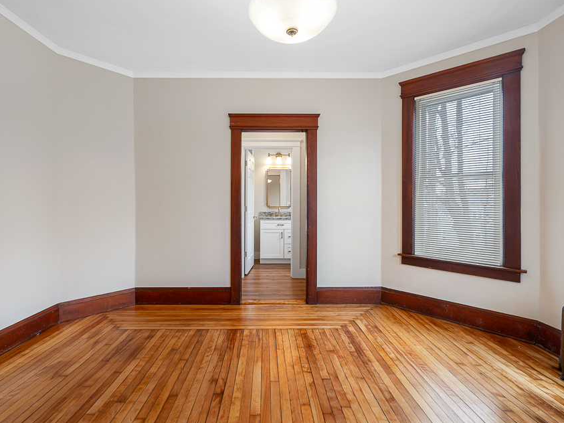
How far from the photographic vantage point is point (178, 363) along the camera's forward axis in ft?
7.60

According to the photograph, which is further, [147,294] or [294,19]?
[147,294]

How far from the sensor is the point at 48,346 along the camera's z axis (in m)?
2.54

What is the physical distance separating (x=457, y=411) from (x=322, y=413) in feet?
2.63

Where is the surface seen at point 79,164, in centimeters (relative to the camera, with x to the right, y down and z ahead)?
(-220, -50, 316)

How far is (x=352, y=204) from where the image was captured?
381 cm

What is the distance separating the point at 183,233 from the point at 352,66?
284 cm

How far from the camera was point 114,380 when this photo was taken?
2060 mm

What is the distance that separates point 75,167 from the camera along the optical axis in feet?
10.3

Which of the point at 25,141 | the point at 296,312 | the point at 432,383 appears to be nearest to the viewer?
the point at 432,383

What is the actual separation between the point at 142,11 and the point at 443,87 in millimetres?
3043

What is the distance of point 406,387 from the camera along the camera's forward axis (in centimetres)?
209

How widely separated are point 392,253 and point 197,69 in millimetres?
3242

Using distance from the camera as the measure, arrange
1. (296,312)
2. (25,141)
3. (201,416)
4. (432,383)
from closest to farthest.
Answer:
(201,416) < (432,383) < (25,141) < (296,312)

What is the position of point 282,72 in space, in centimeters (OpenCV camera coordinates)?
(0, -170, 369)

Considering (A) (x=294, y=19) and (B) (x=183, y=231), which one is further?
(B) (x=183, y=231)

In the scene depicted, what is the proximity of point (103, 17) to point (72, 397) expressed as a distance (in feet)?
9.70

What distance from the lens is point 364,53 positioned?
330cm

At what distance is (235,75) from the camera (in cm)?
367

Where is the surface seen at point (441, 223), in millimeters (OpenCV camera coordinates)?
(1725, 126, 3393)

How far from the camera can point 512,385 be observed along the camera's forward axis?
7.08 ft

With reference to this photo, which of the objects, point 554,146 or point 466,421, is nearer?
point 466,421

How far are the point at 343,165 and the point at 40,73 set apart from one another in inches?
131
